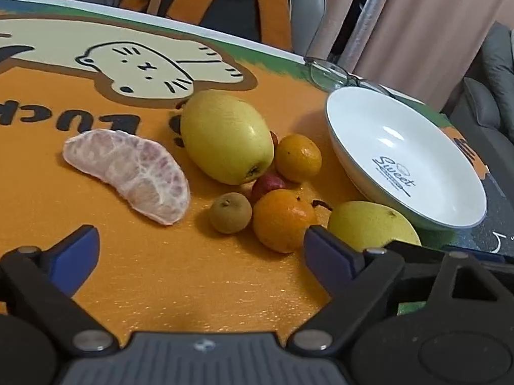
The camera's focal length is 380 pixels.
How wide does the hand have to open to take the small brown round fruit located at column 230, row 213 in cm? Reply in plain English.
Approximately 2.8 cm.
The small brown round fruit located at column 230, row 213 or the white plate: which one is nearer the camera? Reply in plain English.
The small brown round fruit is nearer the lens.
